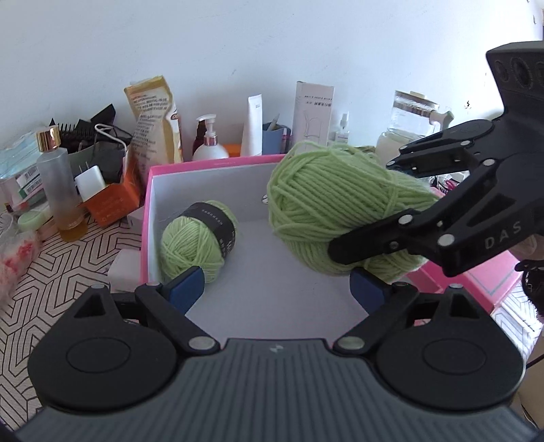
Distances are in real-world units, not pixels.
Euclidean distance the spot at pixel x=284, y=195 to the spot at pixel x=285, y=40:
522 millimetres
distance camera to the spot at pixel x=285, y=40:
496 millimetres
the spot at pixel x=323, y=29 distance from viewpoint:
505 millimetres
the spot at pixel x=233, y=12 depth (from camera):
422 millimetres
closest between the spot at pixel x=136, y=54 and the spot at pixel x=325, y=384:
the spot at pixel x=325, y=384
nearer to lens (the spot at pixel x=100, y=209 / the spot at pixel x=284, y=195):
the spot at pixel x=284, y=195
